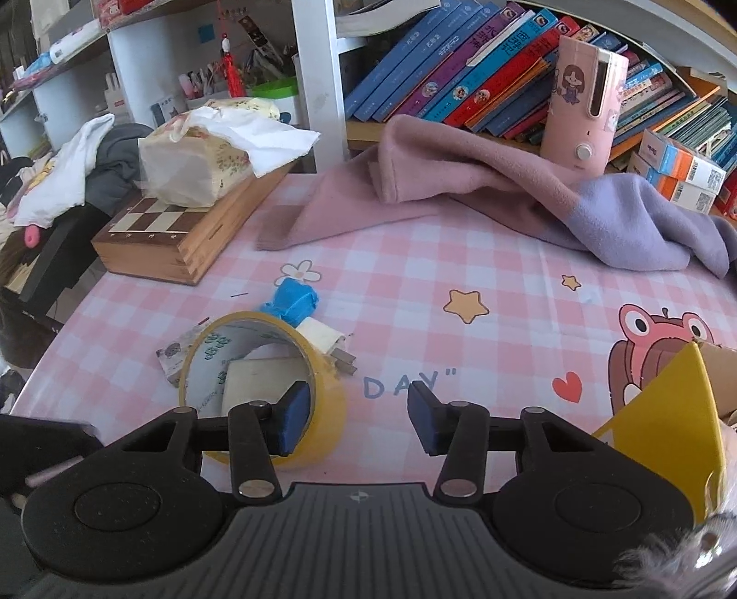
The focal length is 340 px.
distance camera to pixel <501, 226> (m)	0.322
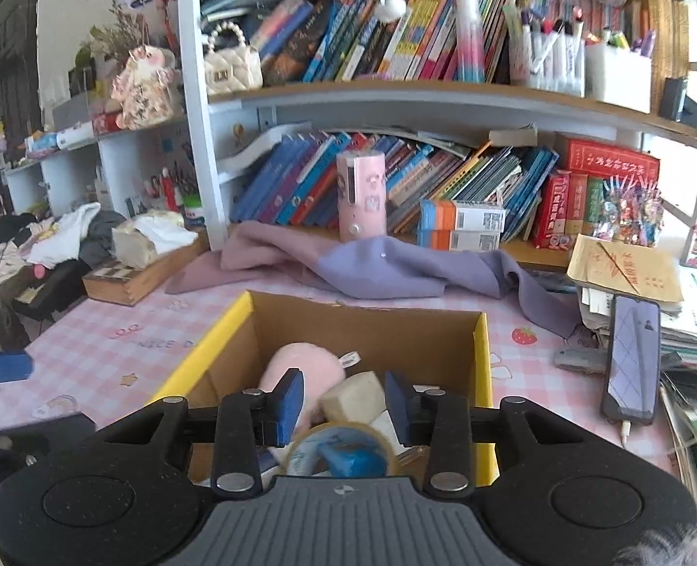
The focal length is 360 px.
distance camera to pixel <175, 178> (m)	0.938
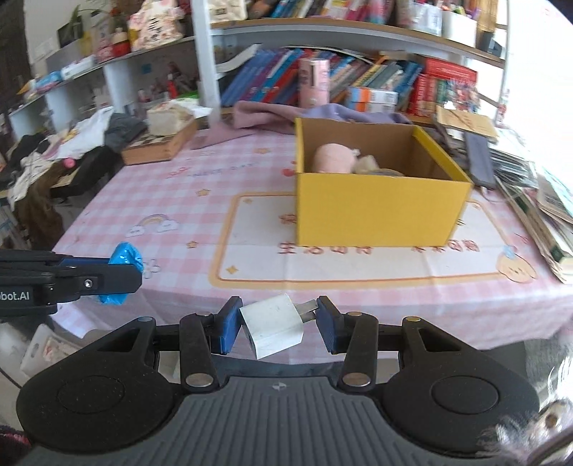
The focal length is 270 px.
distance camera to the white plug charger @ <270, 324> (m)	0.124
